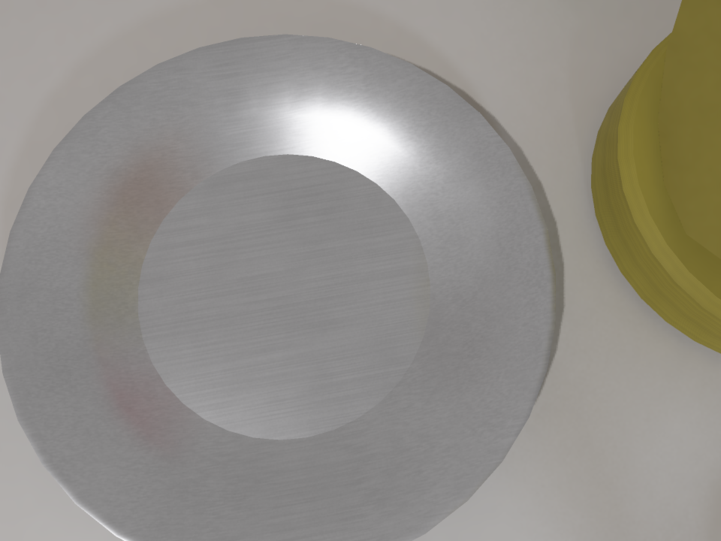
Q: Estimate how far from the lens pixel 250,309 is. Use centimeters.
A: 24.0
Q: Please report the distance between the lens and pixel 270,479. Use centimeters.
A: 21.9
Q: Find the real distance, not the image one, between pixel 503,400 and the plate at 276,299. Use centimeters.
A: 9.2
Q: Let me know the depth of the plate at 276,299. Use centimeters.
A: 24.1
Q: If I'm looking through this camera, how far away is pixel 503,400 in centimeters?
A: 21.6
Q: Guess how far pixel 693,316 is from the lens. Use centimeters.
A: 22.3
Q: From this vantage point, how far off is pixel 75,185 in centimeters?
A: 23.7
